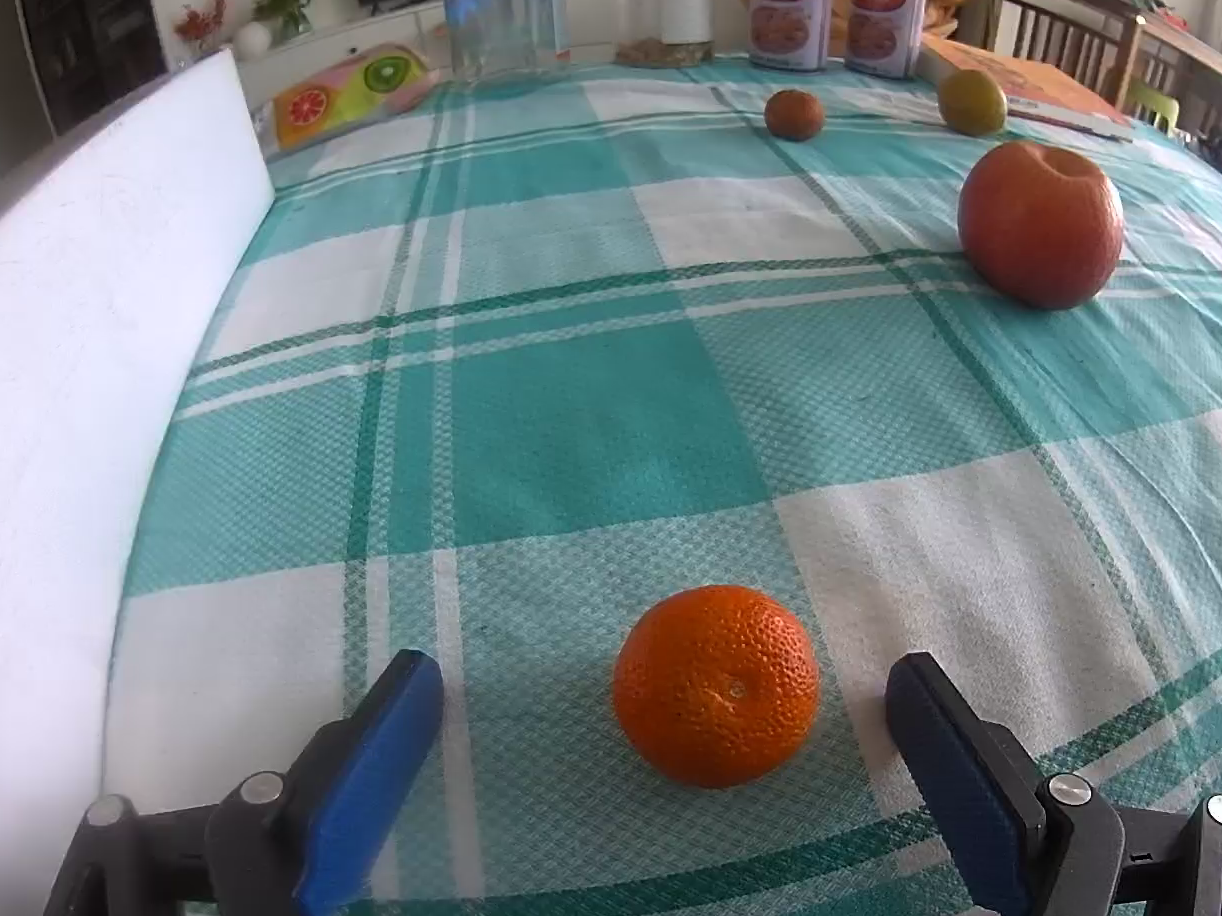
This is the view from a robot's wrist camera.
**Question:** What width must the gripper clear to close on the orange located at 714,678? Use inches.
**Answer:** 1.3 in wide.

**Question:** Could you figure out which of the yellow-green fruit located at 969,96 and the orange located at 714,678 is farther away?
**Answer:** The yellow-green fruit is the more distant one.

